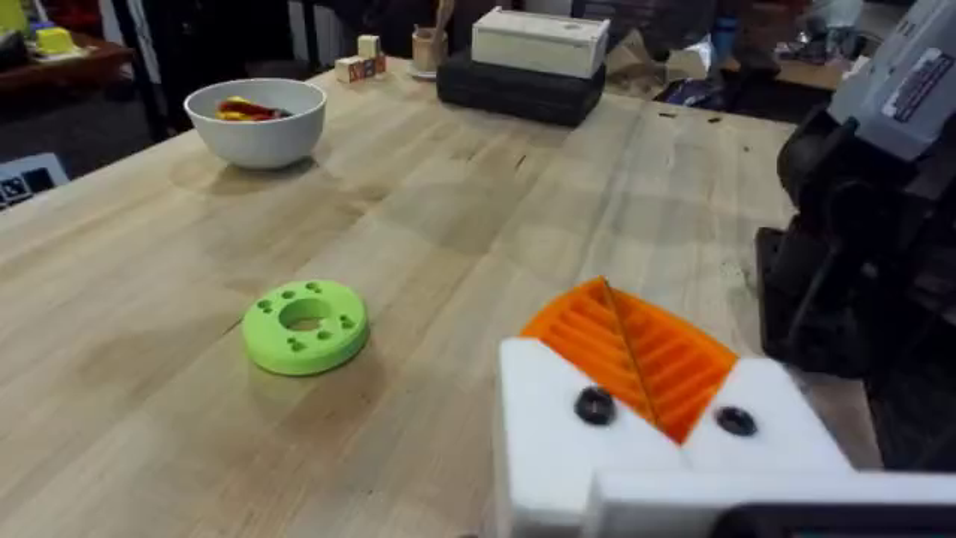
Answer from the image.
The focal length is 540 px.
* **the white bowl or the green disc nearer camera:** green disc
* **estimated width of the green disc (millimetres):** 87
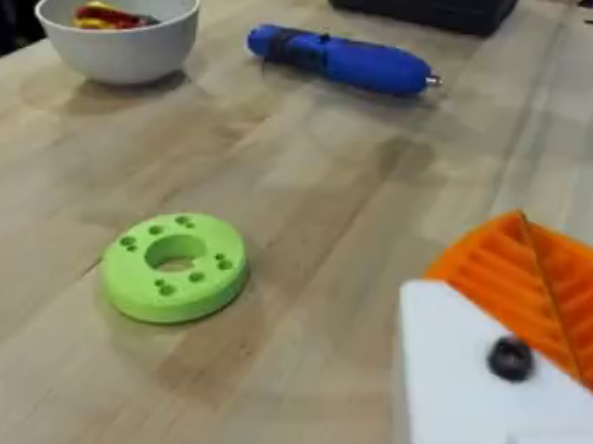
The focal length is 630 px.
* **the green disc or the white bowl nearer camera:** green disc
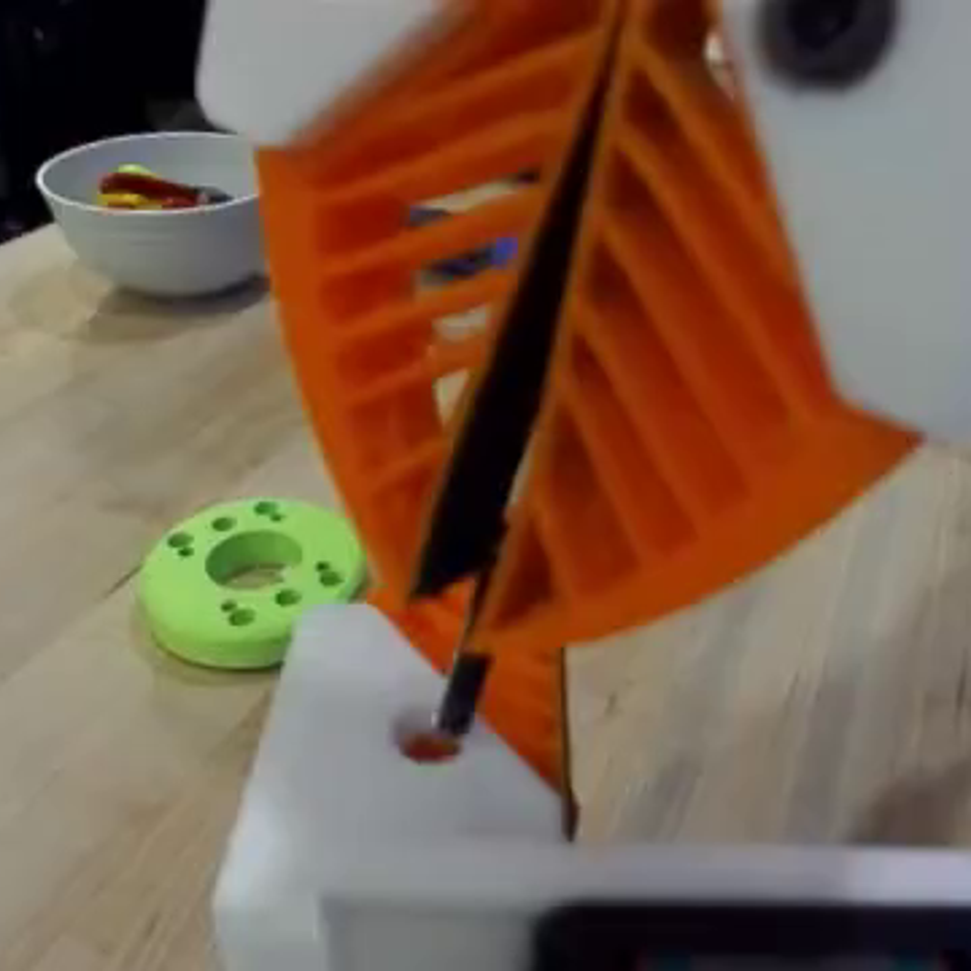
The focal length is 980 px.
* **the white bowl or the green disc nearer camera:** green disc
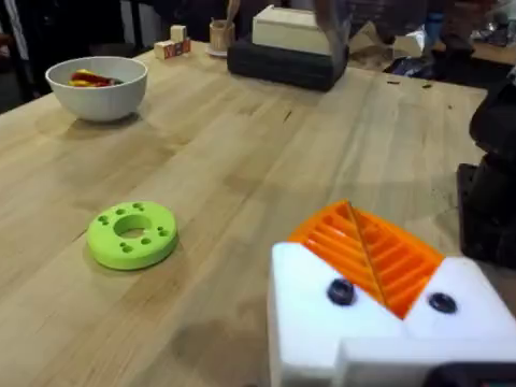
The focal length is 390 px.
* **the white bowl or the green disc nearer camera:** green disc
